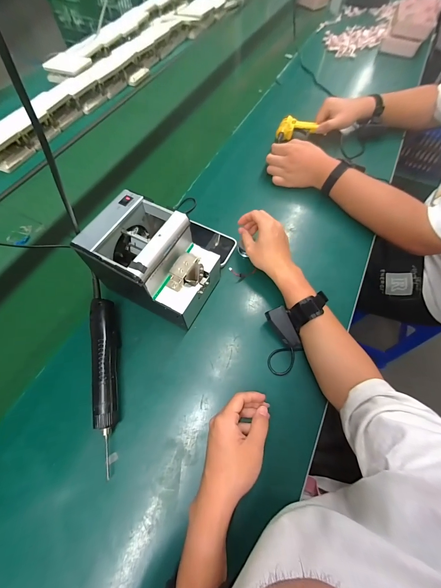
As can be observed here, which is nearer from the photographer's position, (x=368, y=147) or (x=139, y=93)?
(x=368, y=147)

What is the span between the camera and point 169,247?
35.7 centimetres

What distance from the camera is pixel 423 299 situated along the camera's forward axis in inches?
25.17

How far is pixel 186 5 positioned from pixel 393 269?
1457 millimetres

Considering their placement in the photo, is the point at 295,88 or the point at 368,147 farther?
the point at 295,88

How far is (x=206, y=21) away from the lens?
3.318 ft

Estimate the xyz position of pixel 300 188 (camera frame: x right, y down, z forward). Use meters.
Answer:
(0.200, -0.264, 0.606)

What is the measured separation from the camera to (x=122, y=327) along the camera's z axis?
0.433m

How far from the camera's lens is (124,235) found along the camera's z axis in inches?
15.22

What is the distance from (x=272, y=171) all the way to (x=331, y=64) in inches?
27.79

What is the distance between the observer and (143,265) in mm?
326

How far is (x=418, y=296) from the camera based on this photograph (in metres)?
0.639

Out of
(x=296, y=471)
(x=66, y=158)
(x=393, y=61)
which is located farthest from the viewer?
(x=393, y=61)

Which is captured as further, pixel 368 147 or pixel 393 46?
pixel 393 46

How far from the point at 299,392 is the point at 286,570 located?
0.714ft

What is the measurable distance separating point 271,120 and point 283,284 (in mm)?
580

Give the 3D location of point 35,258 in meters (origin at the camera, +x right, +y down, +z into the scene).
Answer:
(-0.408, -0.079, 0.534)

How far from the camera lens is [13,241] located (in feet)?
1.769

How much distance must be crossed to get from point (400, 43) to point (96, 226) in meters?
1.288

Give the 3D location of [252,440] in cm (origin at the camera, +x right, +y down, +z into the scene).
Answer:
(4.0, 18.3, 30.2)

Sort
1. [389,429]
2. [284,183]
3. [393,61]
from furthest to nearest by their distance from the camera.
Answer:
[393,61], [284,183], [389,429]

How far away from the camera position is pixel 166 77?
874 millimetres

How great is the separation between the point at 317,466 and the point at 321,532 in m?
0.204
